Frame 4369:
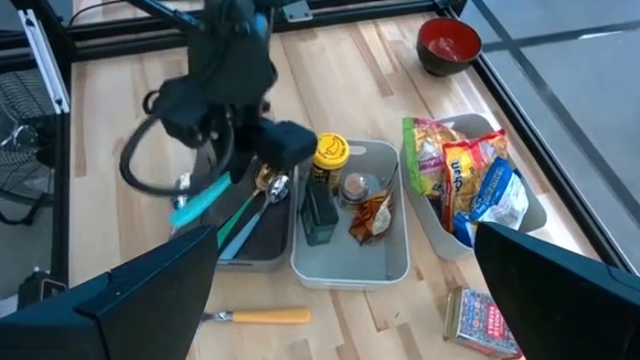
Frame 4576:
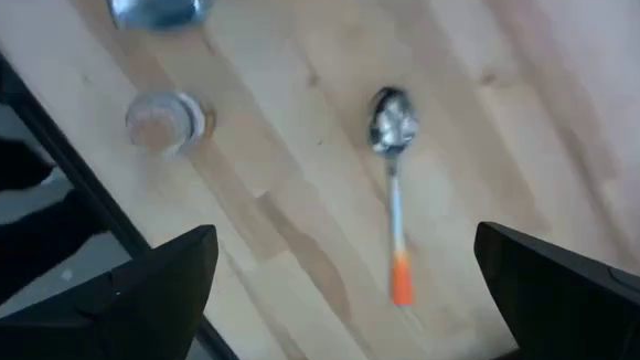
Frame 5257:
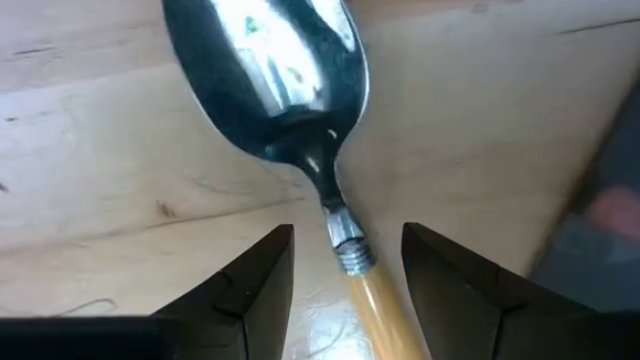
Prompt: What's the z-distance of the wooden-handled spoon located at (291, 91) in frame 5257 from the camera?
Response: The wooden-handled spoon located at (291, 91) in frame 5257 appears at a camera distance of 3.8 inches.

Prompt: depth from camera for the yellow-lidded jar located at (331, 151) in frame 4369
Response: The camera's distance to the yellow-lidded jar located at (331, 151) in frame 4369 comes out to 17.7 inches.

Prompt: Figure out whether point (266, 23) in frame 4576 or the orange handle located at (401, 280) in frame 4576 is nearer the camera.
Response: From the camera's viewpoint, the closer of the orange handle located at (401, 280) in frame 4576 and point (266, 23) in frame 4576 is point (266, 23) in frame 4576.

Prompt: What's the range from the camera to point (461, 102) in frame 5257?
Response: From where the picture was taken, point (461, 102) in frame 5257 is about 4.3 inches away.

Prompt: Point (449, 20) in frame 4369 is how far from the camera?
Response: The camera sees point (449, 20) in frame 4369 at a depth of 26.0 inches.

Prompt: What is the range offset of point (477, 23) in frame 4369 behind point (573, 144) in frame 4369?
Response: Seen from the camera, point (477, 23) in frame 4369 lies further off than point (573, 144) in frame 4369 by about 14.8 inches.

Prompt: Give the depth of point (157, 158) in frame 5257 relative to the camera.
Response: Along the camera's viewing axis, point (157, 158) in frame 5257 is 4.1 inches out.

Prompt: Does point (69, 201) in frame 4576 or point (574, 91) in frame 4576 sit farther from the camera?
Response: Given point (69, 201) in frame 4576 and point (574, 91) in frame 4576, the farther one from the lens is point (69, 201) in frame 4576.

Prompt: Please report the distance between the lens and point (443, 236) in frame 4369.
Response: Looking through the camera, point (443, 236) in frame 4369 is about 18.5 inches away.

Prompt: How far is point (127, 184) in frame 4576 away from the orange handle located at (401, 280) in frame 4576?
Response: Straight-line distance, point (127, 184) in frame 4576 to the orange handle located at (401, 280) in frame 4576: 9.3 inches.

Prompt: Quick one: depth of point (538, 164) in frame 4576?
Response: Point (538, 164) in frame 4576 sits 10.4 inches from the camera.

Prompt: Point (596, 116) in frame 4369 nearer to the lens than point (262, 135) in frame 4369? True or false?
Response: false

